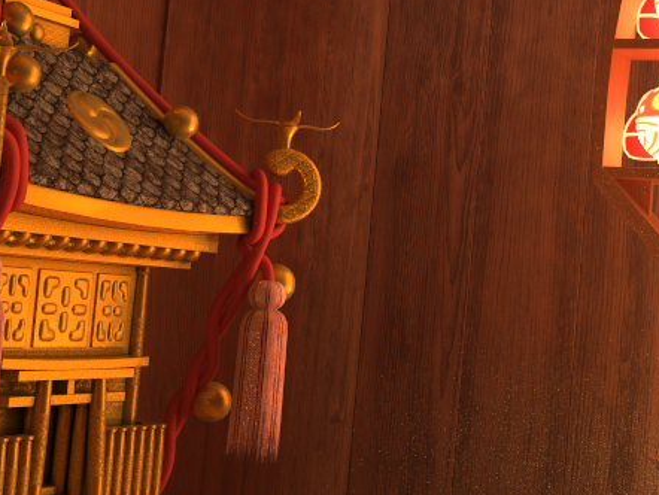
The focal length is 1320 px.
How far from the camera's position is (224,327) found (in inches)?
70.4

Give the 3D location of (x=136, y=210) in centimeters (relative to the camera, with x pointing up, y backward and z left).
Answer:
(4, -155, 21)

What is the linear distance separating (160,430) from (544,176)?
4.69 ft

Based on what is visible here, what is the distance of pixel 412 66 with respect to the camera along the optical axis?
3.11 meters

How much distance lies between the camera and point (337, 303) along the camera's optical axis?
9.94 ft

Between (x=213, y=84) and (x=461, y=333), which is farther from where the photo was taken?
(x=461, y=333)

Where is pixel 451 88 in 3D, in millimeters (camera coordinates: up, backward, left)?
(369, -3053, -281)

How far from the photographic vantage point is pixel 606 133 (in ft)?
7.23

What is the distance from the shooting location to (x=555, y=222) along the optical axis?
290cm

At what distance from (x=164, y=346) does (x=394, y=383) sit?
0.75m

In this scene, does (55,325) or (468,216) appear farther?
(468,216)

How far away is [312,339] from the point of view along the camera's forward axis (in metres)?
2.94

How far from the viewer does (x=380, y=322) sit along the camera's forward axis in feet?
10.2

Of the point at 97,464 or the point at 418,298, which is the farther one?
the point at 418,298

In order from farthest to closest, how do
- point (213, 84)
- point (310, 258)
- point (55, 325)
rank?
1. point (310, 258)
2. point (213, 84)
3. point (55, 325)

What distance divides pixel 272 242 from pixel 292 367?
288 millimetres

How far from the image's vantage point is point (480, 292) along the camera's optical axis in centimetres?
298

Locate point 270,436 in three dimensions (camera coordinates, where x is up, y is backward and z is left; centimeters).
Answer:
(-24, -174, 7)

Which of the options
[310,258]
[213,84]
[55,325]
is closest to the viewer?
[55,325]

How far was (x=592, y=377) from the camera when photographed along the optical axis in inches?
111

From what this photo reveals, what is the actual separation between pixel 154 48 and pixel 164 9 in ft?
0.25

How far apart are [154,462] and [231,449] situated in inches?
3.8

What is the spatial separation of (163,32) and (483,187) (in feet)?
2.90
